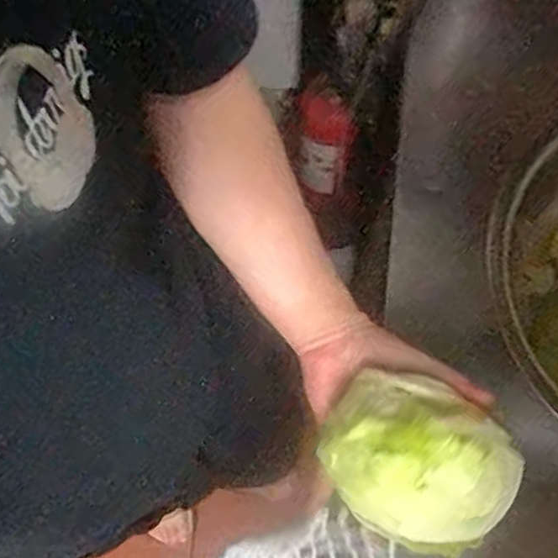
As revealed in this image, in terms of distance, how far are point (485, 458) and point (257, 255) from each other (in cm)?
22.4

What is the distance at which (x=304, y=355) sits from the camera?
1.719 ft

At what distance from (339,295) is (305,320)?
0.110 ft

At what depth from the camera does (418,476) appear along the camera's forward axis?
1.238 ft

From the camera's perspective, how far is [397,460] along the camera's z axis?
1.253 ft

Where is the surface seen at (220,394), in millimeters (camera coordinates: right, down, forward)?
(-51, 103, 552)

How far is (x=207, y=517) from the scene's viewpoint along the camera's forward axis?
4.472ft

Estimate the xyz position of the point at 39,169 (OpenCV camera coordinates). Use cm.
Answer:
(-9.2, -4.1, 25.5)

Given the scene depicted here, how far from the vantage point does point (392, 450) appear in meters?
0.39

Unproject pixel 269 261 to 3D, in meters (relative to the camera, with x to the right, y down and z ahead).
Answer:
(-0.008, -0.011, 0.505)

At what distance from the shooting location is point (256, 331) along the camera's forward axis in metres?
0.55

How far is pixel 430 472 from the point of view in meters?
0.38

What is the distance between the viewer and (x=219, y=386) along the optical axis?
21.75 inches

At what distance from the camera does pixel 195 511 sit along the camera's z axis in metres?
1.38
